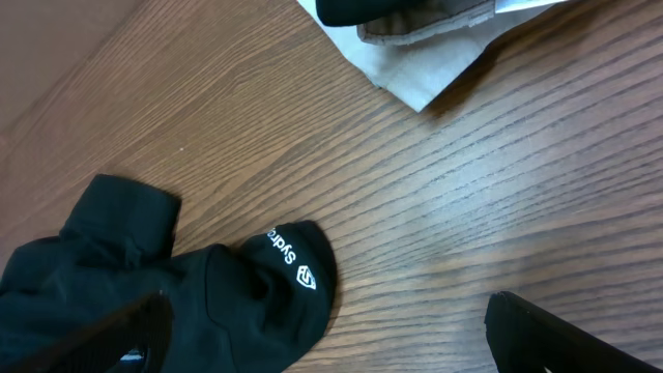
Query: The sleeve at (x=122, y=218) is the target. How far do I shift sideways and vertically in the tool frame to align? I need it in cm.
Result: Left 21.9 cm, then down 10.7 cm
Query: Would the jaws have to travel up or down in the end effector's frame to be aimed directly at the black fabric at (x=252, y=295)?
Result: Down
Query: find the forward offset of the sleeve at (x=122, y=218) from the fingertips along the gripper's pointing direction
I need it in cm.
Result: 23.3 cm
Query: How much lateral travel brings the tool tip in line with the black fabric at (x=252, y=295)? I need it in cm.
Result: Left 5.8 cm
